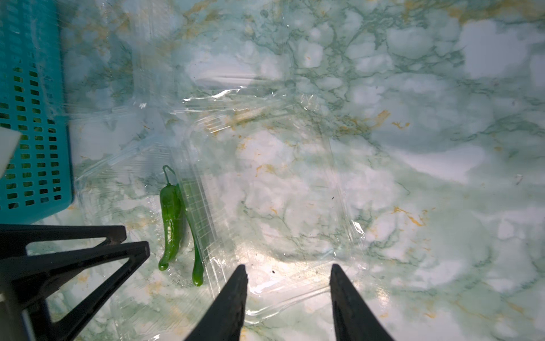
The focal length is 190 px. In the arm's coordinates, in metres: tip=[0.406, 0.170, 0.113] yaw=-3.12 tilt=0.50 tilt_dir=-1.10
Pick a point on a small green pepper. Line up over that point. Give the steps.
Small green pepper: pixel (173, 211)
Spot straight below the gripper: (304, 220)
Offset right in the picture ≈ -0.148 m
Offset up in the picture ≈ 0.001 m
Picture right, in the arm's axes = (cos(yaw), sin(yaw)) = (cos(-3.12), sin(-3.12)) = (-1.000, -0.022)
Picture up, in the arm's axes = (-sin(yaw), cos(yaw)) = (0.022, -1.000)
Move = offset right × picture right + offset up × picture up = -0.148 × (-1.000, -0.022) + 0.001 × (0.022, -1.000) = (0.148, 0.002) m
Target = tip + move = (0.406, 0.170) + (0.148, 0.002) = (0.554, 0.172) m
Length of the move = √(0.148² + 0.002²) = 0.148 m
Lined up to begin with (within 0.02 m)? 0.148 ≥ 0.02, so no
